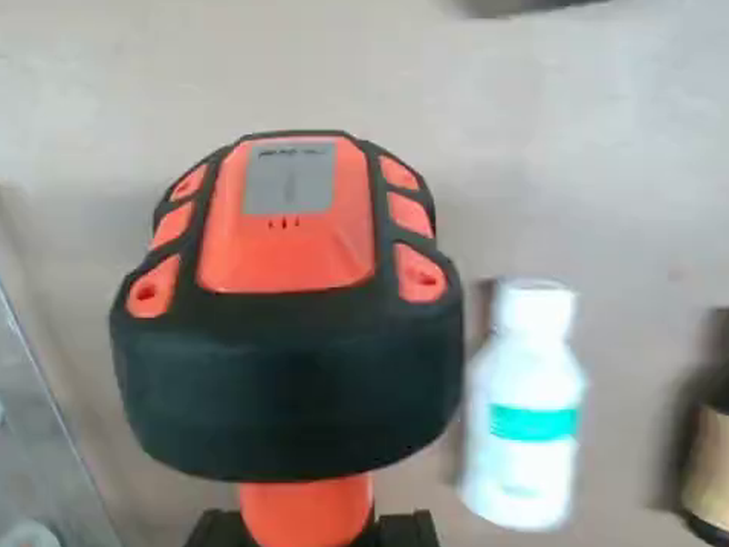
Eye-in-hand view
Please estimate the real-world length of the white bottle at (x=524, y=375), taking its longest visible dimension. It measures roughly 4.0 inches.
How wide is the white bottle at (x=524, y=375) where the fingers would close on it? My estimate is 1.7 inches.
